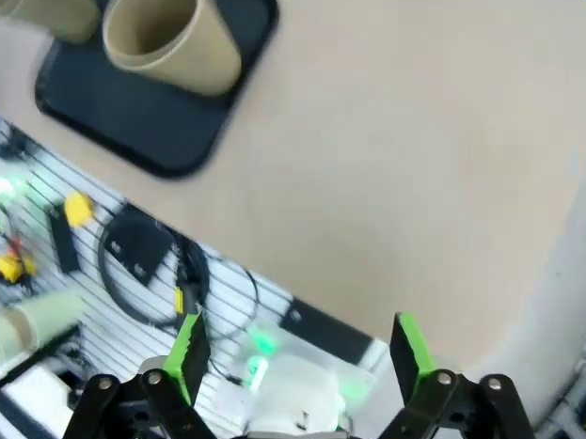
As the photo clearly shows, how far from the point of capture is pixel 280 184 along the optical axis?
37.8 centimetres

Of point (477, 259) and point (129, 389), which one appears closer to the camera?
point (129, 389)

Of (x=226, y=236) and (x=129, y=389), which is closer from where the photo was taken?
(x=129, y=389)

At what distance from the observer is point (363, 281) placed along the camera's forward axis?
38.3cm

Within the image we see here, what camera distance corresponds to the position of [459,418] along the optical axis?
0.288 ft

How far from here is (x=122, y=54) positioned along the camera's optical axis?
21.4 cm

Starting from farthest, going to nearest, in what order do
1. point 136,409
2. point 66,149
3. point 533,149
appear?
point 66,149
point 533,149
point 136,409

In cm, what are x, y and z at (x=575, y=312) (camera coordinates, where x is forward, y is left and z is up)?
(68.2, -78.3, -25.1)

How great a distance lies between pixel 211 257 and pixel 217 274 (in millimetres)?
32

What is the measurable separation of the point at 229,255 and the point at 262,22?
0.906 ft

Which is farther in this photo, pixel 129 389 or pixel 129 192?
pixel 129 192

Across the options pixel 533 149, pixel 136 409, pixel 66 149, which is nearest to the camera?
pixel 136 409

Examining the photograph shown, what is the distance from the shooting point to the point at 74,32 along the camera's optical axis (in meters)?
0.343

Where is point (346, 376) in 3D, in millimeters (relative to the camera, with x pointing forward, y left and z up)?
(544, -93, -272)

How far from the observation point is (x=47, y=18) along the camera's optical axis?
10.89 inches

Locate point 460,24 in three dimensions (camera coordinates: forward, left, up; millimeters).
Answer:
(327, -200, 235)

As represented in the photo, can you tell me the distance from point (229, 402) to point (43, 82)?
65.2cm

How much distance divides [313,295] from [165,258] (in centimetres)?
29.6

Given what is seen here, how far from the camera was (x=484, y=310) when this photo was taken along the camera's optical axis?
36.9 cm

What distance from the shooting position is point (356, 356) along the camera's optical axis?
53.8 centimetres

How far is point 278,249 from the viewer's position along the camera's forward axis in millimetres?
389

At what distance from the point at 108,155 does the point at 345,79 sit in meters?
0.309

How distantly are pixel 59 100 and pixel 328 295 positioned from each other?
0.463m
